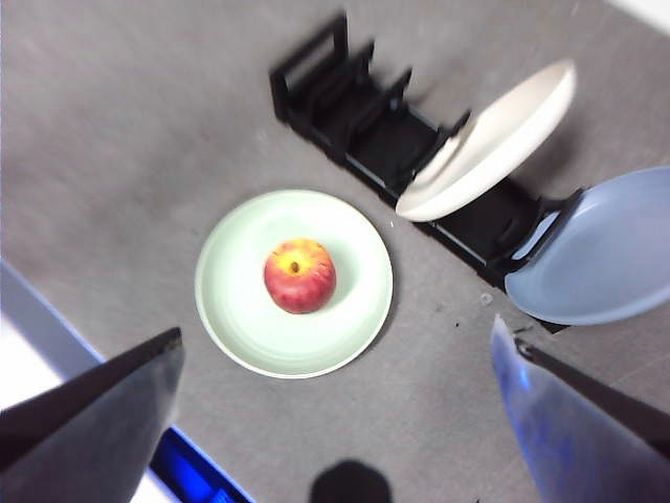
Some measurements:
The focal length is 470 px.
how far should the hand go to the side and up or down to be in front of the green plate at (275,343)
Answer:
Left 6.8 centimetres, down 19.0 centimetres
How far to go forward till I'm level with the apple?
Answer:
Around 28.2 centimetres
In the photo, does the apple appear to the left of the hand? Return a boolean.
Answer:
True
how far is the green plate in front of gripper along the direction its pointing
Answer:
Around 29.8 centimetres
